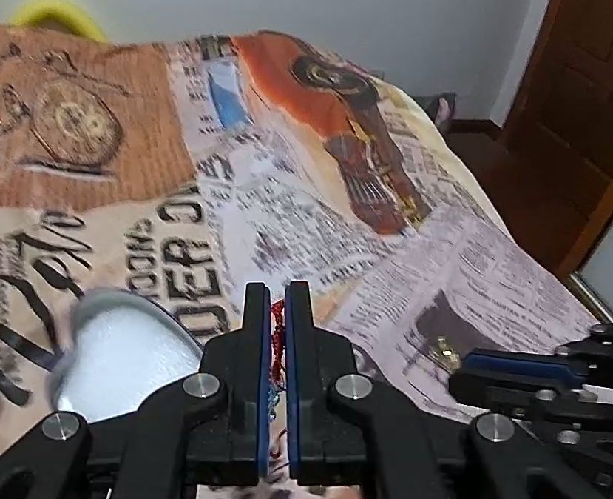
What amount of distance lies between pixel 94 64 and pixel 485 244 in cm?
59.8

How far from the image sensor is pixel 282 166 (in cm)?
48.4

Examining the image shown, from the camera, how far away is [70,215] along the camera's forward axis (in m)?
0.41

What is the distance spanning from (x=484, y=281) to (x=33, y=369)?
0.38 m

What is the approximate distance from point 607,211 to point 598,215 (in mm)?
34

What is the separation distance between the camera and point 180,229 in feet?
1.22

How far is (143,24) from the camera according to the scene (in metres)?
1.22

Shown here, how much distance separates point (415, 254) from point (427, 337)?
0.10m

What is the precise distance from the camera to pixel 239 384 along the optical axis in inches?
3.47

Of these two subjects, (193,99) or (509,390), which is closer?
(509,390)

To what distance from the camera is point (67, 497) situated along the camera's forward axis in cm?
5.6

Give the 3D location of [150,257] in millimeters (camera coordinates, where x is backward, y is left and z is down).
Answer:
(-343, 122, 8)

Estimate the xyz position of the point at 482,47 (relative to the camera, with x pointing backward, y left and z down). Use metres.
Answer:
(-1.876, -0.849, -0.922)

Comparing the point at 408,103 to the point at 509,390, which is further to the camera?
the point at 408,103

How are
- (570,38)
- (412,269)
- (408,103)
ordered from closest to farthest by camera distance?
(412,269) → (408,103) → (570,38)

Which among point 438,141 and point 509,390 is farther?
point 438,141

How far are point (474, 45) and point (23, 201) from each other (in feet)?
6.58

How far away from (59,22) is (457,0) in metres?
1.55

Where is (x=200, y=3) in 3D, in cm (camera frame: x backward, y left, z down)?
(-124.8, 33.0, -76.6)

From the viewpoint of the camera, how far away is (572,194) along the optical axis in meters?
1.84

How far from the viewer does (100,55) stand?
620mm

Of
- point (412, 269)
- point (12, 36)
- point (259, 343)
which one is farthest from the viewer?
point (12, 36)

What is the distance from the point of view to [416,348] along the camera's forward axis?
0.31 m
